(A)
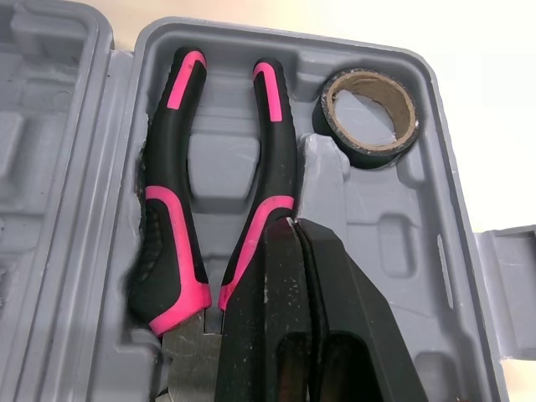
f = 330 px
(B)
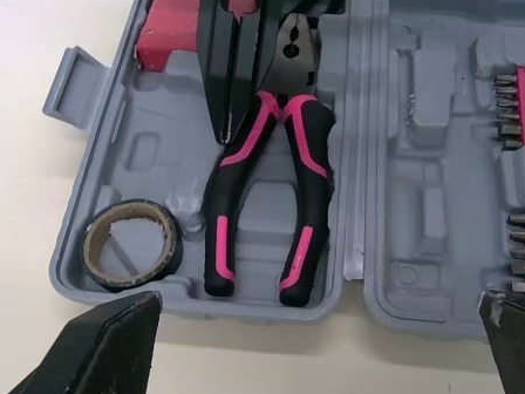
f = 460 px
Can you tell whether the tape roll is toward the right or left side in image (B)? left
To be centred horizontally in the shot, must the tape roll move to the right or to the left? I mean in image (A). left
